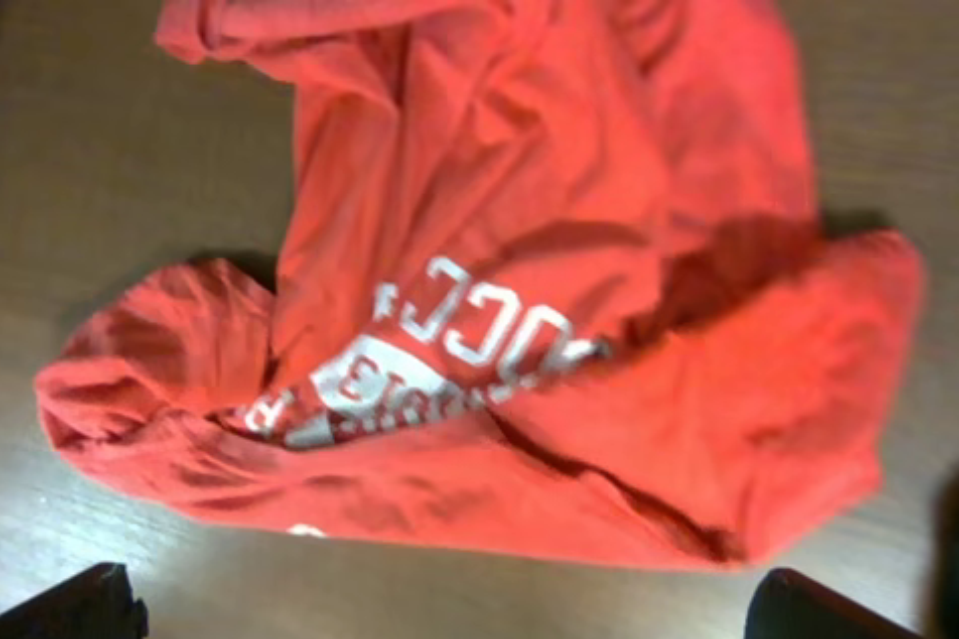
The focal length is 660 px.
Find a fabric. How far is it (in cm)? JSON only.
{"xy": [561, 363], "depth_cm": 36.7}
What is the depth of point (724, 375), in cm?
31.9
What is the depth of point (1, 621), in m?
0.072
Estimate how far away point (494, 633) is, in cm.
40.5
